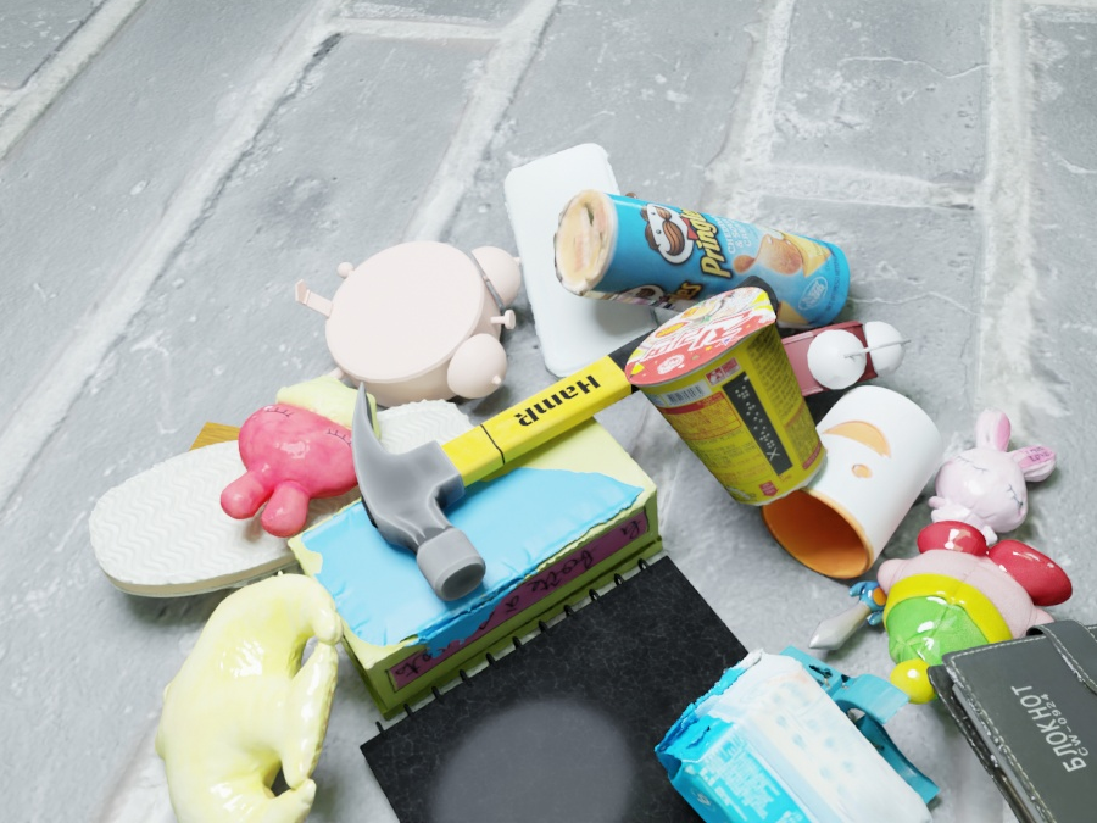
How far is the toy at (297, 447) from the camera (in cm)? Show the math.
Endpoints: (289, 387), (289, 537)
Real size ≈ 10.2 cm
Size in pixels = 537 − 387 = 150 px
Focal length ≈ 1120 px
Depth = focal length × real size / size in pixels = 1120 × 10.2 / 150 = 76.2 cm
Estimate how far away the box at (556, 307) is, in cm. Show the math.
Endpoints: (545, 155), (603, 356)
Real size ≈ 16.7 cm
Size in pixels = √((603 − 545)² + (356 − 155)²) = 209 px
Depth = focal length × real size / size in pixels = 1120 × 16.7 / 209 = 89.5 cm
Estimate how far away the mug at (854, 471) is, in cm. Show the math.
Endpoints: (912, 400), (800, 563)
Real size ≈ 13.2 cm
Size in pixels = √((912 − 800)² + (563 − 400)²) = 198 px
Depth = focal length × real size / size in pixels = 1120 × 13.2 / 198 = 74.7 cm
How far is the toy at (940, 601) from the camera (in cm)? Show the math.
Endpoints: (810, 646), (1071, 586)
Real size ≈ 16.1 cm
Size in pixels = √((1071 − 810)² + (646 − 586)²) = 268 px
Depth = focal length × real size / size in pixels = 1120 × 16.1 / 268 = 67.3 cm
